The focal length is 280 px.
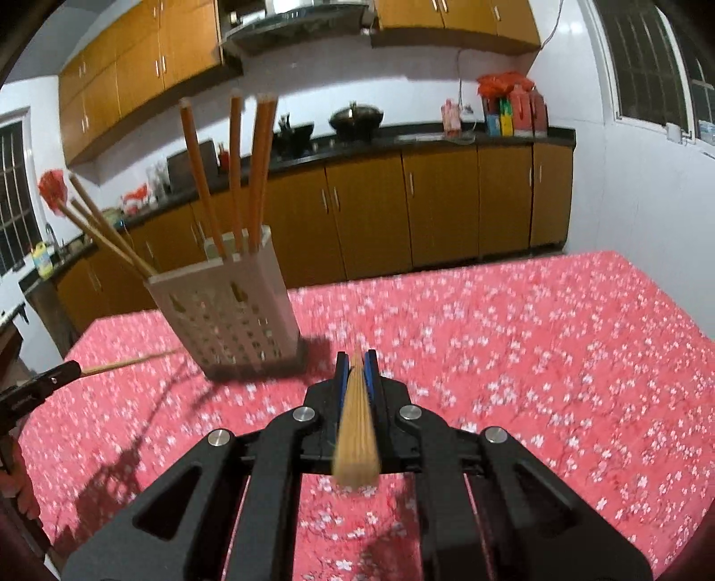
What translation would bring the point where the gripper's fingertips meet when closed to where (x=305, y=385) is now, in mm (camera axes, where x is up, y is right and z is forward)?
(-59, -53, 136)

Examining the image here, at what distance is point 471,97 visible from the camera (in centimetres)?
148.4

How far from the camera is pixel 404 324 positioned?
1.058ft

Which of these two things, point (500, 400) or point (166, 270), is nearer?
point (500, 400)

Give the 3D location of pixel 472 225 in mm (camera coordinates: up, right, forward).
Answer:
(363, 645, 1429)

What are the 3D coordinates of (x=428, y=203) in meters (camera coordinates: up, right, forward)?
(0.450, 0.368, 1.350)

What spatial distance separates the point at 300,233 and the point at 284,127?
0.588 meters

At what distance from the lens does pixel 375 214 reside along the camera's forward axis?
1368 millimetres

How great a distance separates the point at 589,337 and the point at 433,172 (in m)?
1.217

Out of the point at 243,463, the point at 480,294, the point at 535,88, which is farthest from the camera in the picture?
the point at 535,88

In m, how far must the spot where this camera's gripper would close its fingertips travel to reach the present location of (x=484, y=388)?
0.160

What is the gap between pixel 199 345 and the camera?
25.4 cm

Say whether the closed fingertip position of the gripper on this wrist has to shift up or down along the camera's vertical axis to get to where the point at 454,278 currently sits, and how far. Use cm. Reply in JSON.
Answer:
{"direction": "up", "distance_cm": 5.4}

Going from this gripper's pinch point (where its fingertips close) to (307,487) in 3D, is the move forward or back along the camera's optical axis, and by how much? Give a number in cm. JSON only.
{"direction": "forward", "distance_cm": 4.2}

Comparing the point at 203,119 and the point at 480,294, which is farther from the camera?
the point at 203,119

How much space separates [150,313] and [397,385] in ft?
1.796

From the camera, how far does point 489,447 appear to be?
2.40 inches

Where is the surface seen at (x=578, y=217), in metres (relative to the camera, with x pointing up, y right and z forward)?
(0.471, 1.434, 1.316)

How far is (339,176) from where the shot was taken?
1.252 metres

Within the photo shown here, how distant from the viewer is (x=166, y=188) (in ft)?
5.269

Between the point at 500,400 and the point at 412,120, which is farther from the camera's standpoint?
the point at 412,120

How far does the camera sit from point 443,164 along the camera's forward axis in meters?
1.239

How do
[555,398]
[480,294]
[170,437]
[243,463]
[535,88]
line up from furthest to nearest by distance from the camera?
[535,88] > [480,294] > [170,437] > [555,398] > [243,463]

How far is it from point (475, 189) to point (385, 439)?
150.7 centimetres

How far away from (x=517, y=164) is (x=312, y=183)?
1122 millimetres

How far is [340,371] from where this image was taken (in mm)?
104

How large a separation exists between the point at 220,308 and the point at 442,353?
0.730 ft
